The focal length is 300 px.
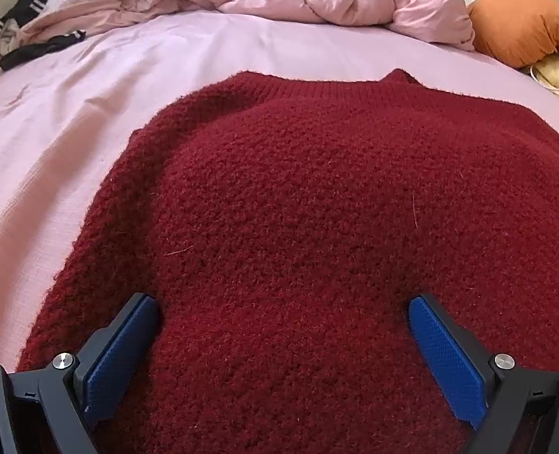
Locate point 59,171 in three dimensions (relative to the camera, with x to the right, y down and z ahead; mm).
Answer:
(-147, -34, 159)

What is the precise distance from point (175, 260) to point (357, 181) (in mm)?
83

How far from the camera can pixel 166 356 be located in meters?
0.09

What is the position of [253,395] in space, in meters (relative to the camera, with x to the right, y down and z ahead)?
(-0.008, 0.054, 0.085)

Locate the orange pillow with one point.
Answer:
(523, 26)

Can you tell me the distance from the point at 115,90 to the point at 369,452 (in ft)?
1.10

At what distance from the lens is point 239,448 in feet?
0.25

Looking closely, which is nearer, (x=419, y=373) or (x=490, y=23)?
(x=419, y=373)

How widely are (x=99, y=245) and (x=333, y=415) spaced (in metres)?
0.10

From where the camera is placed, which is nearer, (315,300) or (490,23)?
(315,300)

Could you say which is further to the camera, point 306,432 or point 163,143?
point 163,143

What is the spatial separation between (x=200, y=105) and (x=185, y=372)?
0.15m

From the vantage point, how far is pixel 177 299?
0.345 ft

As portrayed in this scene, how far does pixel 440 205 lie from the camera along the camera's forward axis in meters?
0.12

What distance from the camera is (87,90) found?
0.848 feet

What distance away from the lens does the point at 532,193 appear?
0.415ft

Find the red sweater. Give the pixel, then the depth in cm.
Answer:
(332, 221), 11.7 cm

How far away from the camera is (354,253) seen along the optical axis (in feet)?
0.37

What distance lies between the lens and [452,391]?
70mm
